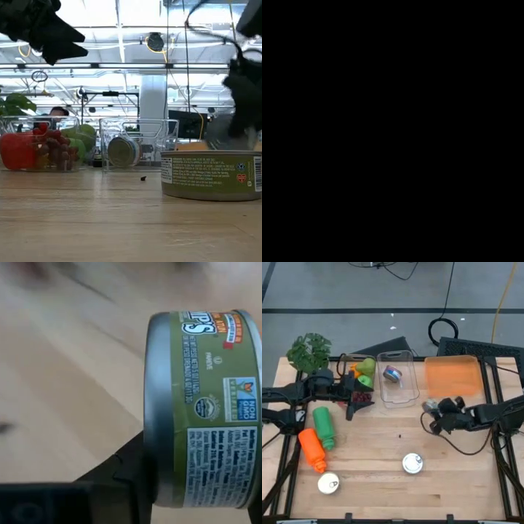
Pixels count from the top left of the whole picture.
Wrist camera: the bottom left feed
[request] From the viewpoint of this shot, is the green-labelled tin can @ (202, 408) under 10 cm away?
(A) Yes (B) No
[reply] A
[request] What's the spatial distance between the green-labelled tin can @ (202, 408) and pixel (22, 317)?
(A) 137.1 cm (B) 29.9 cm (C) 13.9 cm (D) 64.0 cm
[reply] B
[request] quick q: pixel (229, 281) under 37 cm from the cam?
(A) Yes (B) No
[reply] A
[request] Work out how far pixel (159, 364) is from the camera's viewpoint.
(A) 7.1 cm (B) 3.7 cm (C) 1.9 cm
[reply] A
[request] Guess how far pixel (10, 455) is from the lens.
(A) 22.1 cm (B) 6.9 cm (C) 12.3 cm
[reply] A
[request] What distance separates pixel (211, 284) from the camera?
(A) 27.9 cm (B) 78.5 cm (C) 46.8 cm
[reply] A
